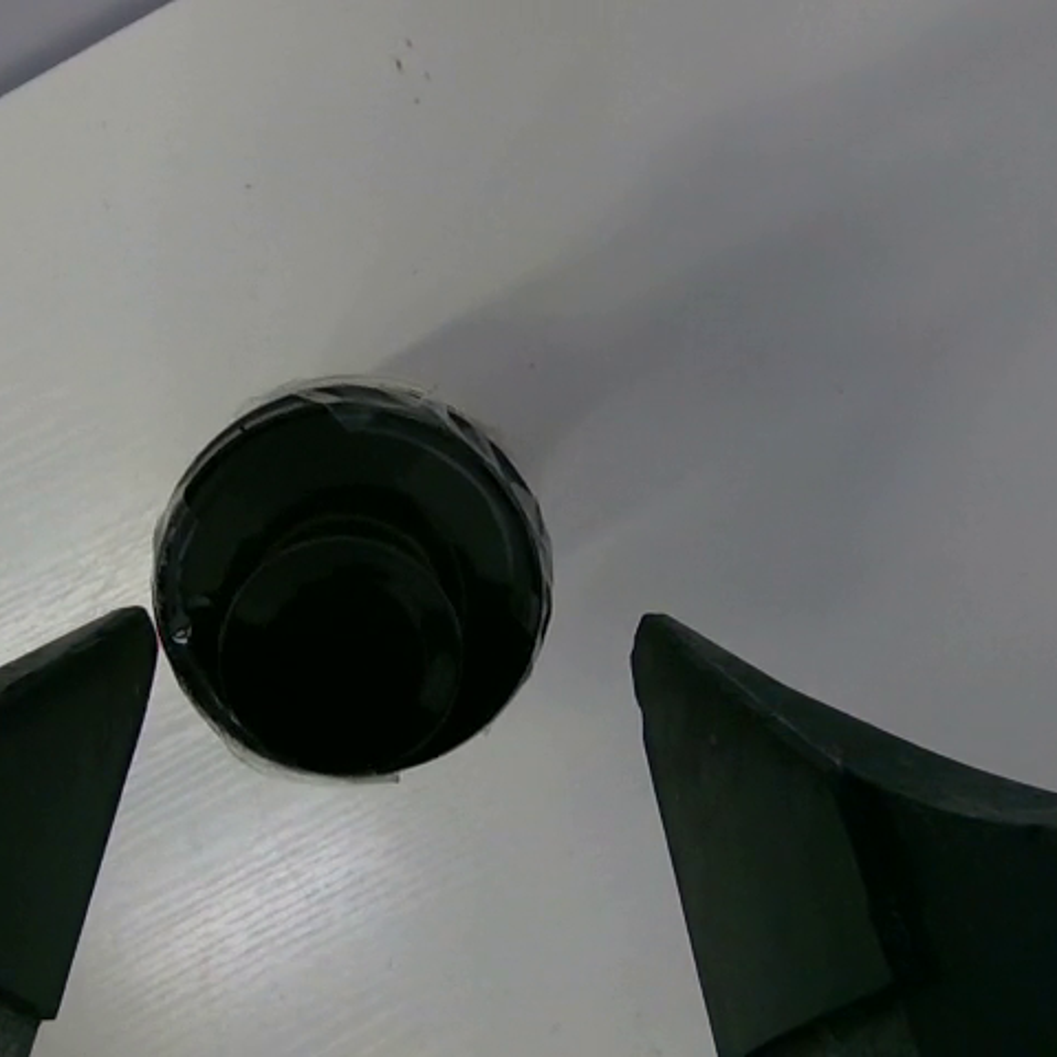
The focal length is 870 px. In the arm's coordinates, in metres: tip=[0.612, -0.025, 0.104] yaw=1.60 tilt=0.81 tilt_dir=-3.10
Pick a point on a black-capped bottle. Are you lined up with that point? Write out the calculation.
Black-capped bottle: at (353, 578)
Going straight down, the gripper lands at: (389, 631)
Offset right in the image ≈ -0.003 m
Offset up in the image ≈ 0.014 m
Image right, in the arm's axes = (cos(yaw), sin(yaw)) = (cos(1.60), sin(1.60)) = (-0.029, 1.000)
Image up, in the arm's axes = (-sin(yaw), cos(yaw)) = (-1.000, -0.029)
Move = offset right × image right + offset up × image up = -0.003 × (-0.029, 1.000) + 0.014 × (-1.000, -0.029) = (-0.014, -0.003) m
Goal = tip + move = (0.612, -0.025) + (-0.014, -0.003) = (0.598, -0.028) m
Length of the move = √((-0.014)² + (-0.003)²) = 0.014 m
Lined up (within 0.02 m)? 0.014 < 0.02, so yes
